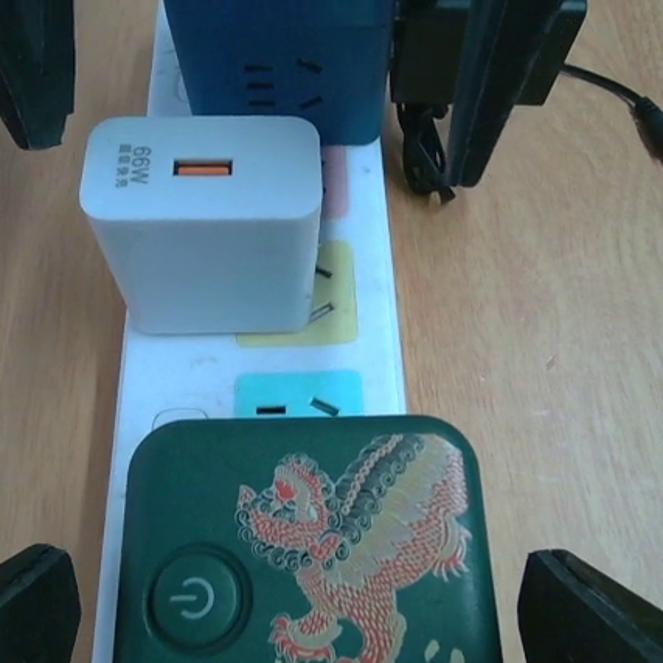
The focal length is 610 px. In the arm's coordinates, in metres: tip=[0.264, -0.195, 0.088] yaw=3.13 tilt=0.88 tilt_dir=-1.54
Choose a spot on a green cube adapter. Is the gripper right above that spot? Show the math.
Green cube adapter: pixel (301, 606)
Going straight down, the gripper lands at: (300, 583)
Offset right in the picture ≈ 0.001 m
Offset up in the picture ≈ -0.004 m
Picture right, in the arm's axes = (cos(yaw), sin(yaw)) = (cos(3.13), sin(3.13)) = (-1.000, 0.012)
Picture up, in the arm's axes = (-sin(yaw), cos(yaw)) = (-0.012, -1.000)
Move = offset right × picture right + offset up × picture up = 0.001 × (-1.000, 0.012) + (-0.004) × (-0.012, -1.000) = (-0.001, 0.004) m
Target = tip + move = (0.264, -0.195) + (-0.001, 0.004) = (0.263, -0.191) m
Length of the move = √((-0.001)² + 0.004²) = 0.004 m
Lined up (within 0.02 m)? 0.004 < 0.02, so yes
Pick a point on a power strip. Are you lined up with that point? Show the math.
Power strip: pixel (382, 295)
Going straight down, the gripper lands at: (300, 583)
Offset right in the picture ≈ 0.020 m
Offset up in the picture ≈ 0.082 m
Picture right, in the arm's axes = (cos(yaw), sin(yaw)) = (cos(3.13), sin(3.13)) = (-1.000, 0.012)
Picture up, in the arm's axes = (-sin(yaw), cos(yaw)) = (-0.012, -1.000)
Move = offset right × picture right + offset up × picture up = 0.020 × (-1.000, 0.012) + 0.082 × (-0.012, -1.000) = (-0.021, -0.082) m
Target = tip + move = (0.264, -0.195) + (-0.021, -0.082) = (0.243, -0.277) m
Length of the move = √((-0.021)² + (-0.082)²) = 0.085 m
Lined up (within 0.02 m)? 0.085 ≥ 0.02, so no
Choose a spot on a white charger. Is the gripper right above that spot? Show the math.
White charger: pixel (205, 233)
Going straight down, the gripper lands at: (300, 583)
Offset right in the picture ≈ -0.021 m
Offset up in the picture ≈ 0.069 m
Picture right, in the arm's axes = (cos(yaw), sin(yaw)) = (cos(3.13), sin(3.13)) = (-1.000, 0.012)
Picture up, in the arm's axes = (-sin(yaw), cos(yaw)) = (-0.012, -1.000)
Move = offset right × picture right + offset up × picture up = -0.021 × (-1.000, 0.012) + 0.069 × (-0.012, -1.000) = (0.020, -0.069) m
Target = tip + move = (0.264, -0.195) + (0.020, -0.069) = (0.284, -0.264) m
Length of the move = √(0.020² + (-0.069)²) = 0.072 m
Lined up (within 0.02 m)? 0.072 ≥ 0.02, so no
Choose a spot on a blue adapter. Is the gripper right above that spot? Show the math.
Blue adapter: pixel (278, 62)
Going straight down, the gripper lands at: (300, 583)
Offset right in the picture ≈ -0.008 m
Offset up in the picture ≈ 0.131 m
Picture right, in the arm's axes = (cos(yaw), sin(yaw)) = (cos(3.13), sin(3.13)) = (-1.000, 0.012)
Picture up, in the arm's axes = (-sin(yaw), cos(yaw)) = (-0.012, -1.000)
Move = offset right × picture right + offset up × picture up = -0.008 × (-1.000, 0.012) + 0.131 × (-0.012, -1.000) = (0.006, -0.131) m
Target = tip + move = (0.264, -0.195) + (0.006, -0.131) = (0.270, -0.326) m
Length of the move = √(0.006² + (-0.131)²) = 0.131 m
Lined up (within 0.02 m)? 0.131 ≥ 0.02, so no
